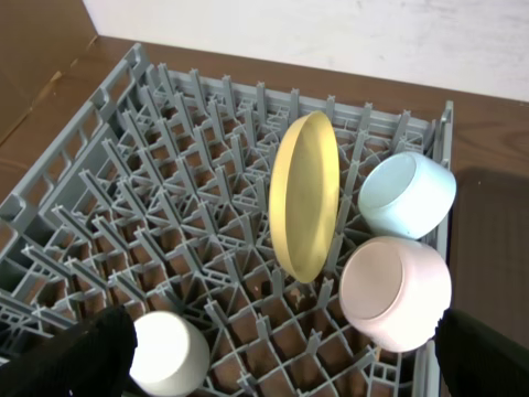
- gripper approach offset of the white cup at x=408, y=191: 28 cm
- end effector lateral offset to the white cup at x=408, y=191: right: 13 cm
- the yellow plate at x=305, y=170 forward offset from the fingertips along the gripper's pointing direction: 31 cm
